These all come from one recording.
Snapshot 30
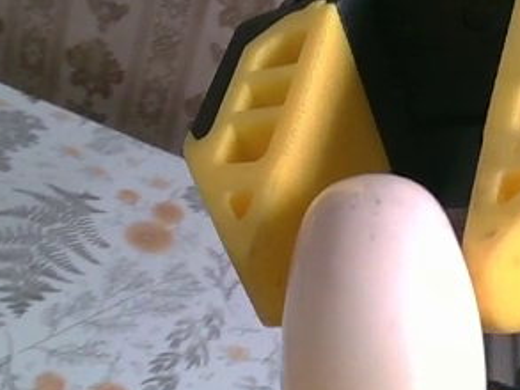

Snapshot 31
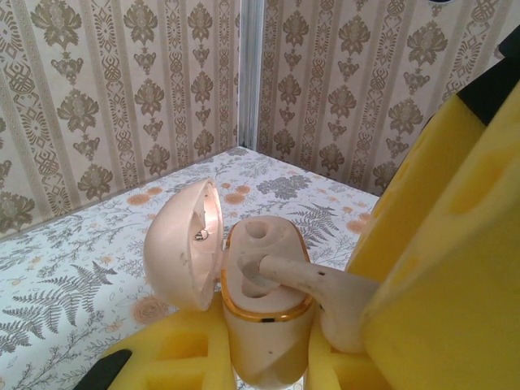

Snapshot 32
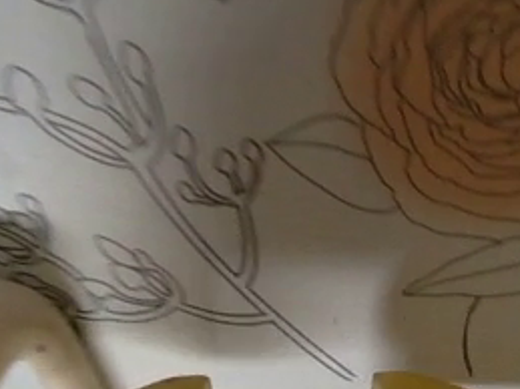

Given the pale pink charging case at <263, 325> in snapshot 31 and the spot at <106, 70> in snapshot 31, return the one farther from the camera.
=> the spot at <106, 70> in snapshot 31
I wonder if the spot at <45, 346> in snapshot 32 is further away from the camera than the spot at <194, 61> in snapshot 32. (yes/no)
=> yes
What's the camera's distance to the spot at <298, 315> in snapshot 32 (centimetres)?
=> approximately 9.9 centimeters
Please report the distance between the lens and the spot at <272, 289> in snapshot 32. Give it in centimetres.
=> approximately 9.7 centimeters
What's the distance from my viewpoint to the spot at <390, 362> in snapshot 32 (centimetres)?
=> approximately 10.1 centimeters
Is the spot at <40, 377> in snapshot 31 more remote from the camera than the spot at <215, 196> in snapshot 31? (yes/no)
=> yes
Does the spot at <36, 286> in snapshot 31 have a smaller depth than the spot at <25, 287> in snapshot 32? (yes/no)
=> no
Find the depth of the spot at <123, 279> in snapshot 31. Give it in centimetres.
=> approximately 42.9 centimeters
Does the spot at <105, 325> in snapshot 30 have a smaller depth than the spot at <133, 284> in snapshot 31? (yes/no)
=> no
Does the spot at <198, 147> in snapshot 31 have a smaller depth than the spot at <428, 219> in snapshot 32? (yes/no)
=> no
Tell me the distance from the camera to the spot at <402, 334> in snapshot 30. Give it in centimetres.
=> approximately 6.6 centimeters
